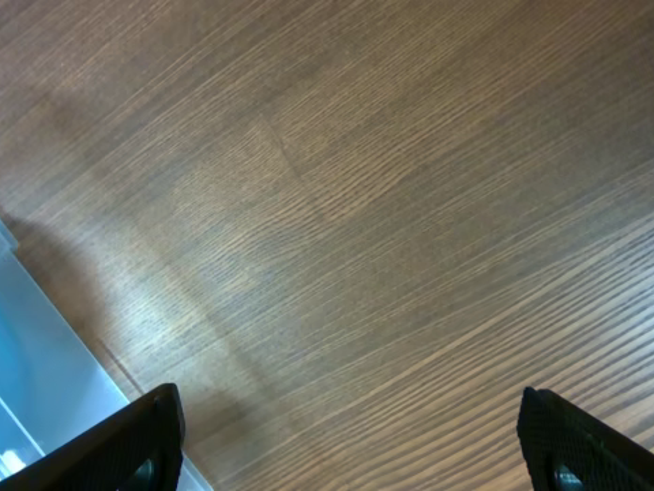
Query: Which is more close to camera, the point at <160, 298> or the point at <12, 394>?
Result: point at <12, 394>
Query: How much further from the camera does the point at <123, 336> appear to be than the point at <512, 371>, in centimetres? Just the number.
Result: 6.1
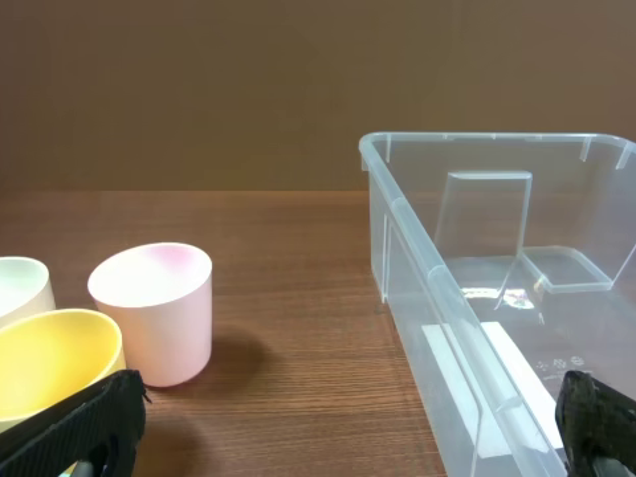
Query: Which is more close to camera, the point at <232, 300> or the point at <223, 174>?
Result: point at <232, 300>
